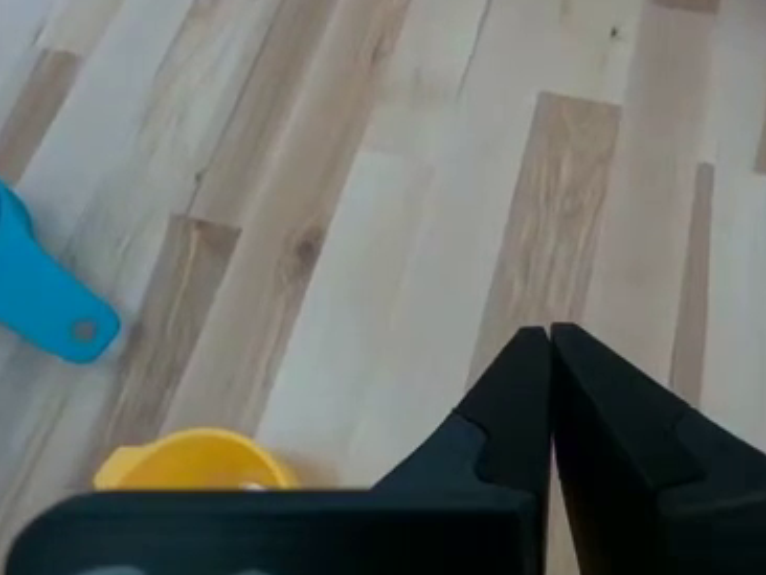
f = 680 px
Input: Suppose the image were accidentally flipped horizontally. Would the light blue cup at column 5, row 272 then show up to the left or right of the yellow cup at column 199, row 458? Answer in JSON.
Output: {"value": "right"}
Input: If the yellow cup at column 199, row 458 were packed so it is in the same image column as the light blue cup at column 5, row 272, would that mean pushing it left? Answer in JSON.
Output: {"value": "yes"}
